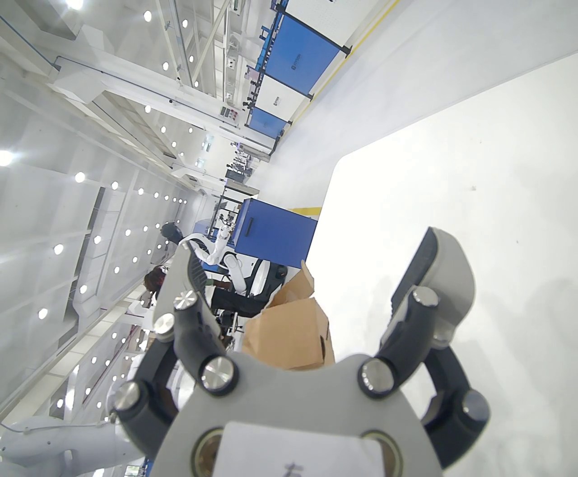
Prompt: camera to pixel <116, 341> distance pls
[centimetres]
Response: 521 cm

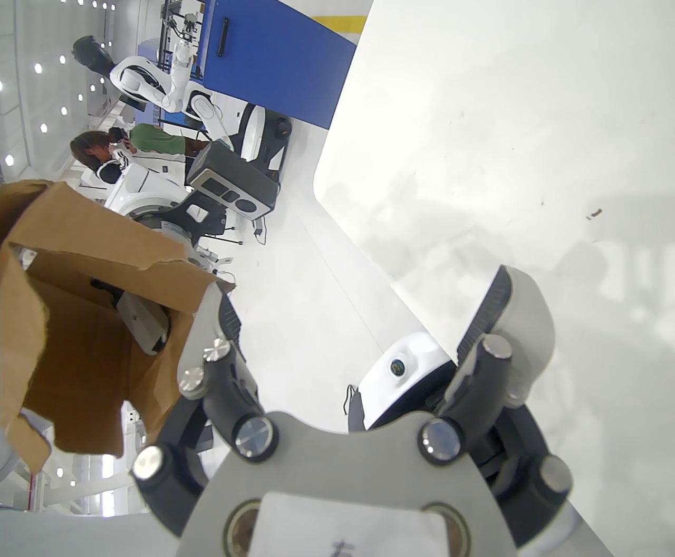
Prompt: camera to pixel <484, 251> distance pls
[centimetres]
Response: 28 cm

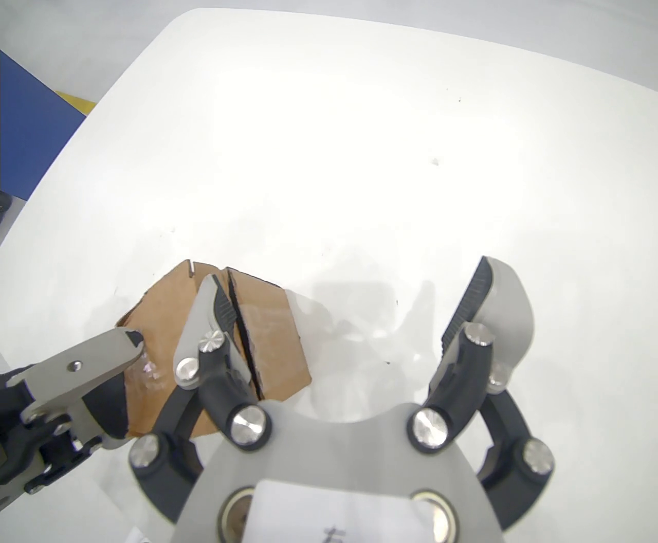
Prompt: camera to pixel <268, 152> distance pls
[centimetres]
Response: 27 cm

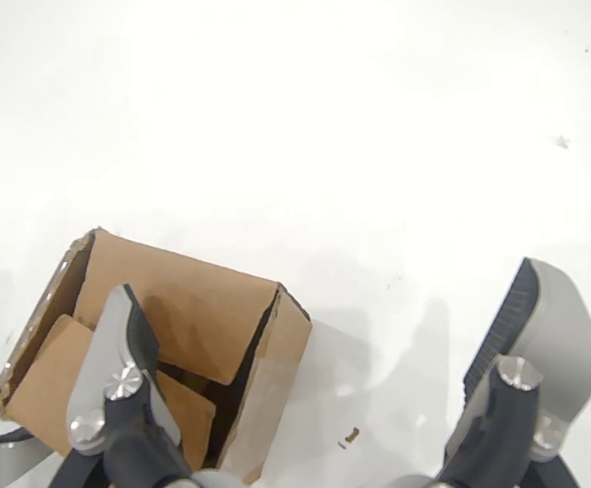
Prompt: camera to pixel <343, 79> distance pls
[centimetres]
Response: 25 cm

